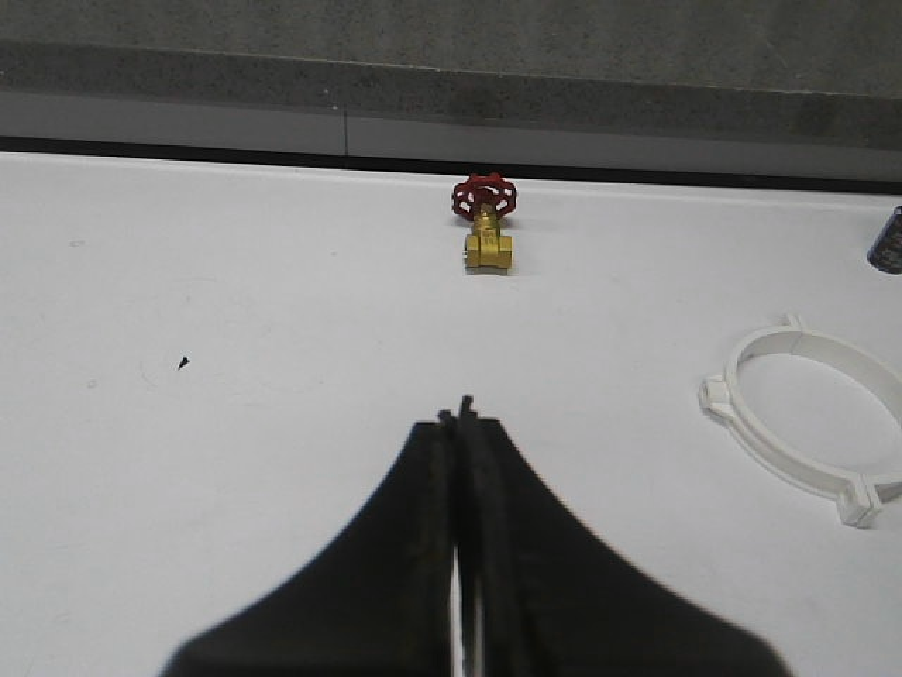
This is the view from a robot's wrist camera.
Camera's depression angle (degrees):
46
